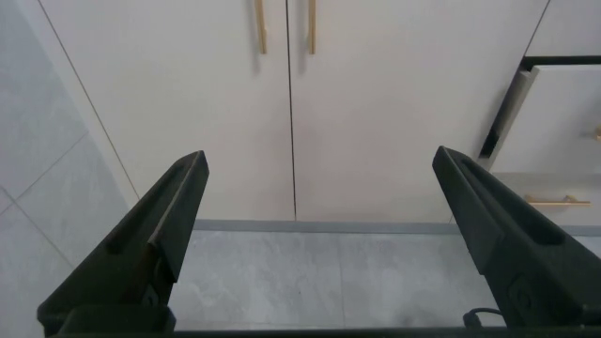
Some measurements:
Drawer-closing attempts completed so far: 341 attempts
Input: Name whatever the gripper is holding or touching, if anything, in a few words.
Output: Nothing; the gripper is empty.
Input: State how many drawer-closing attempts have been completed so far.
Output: So far, 341 attempts have been completed.
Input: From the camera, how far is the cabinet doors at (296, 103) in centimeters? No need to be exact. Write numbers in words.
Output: fifty-five centimetres
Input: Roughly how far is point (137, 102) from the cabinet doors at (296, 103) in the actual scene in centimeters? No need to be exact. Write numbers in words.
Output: twenty-nine centimetres
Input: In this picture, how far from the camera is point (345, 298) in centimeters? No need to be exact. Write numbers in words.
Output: seventy-five centimetres
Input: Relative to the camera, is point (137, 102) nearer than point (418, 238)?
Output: yes
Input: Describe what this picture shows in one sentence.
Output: Two black gripper fingers frame a view of white cabinets with gold-coloured handles above a grey tiled floor, with a drawer pulled open at the right.
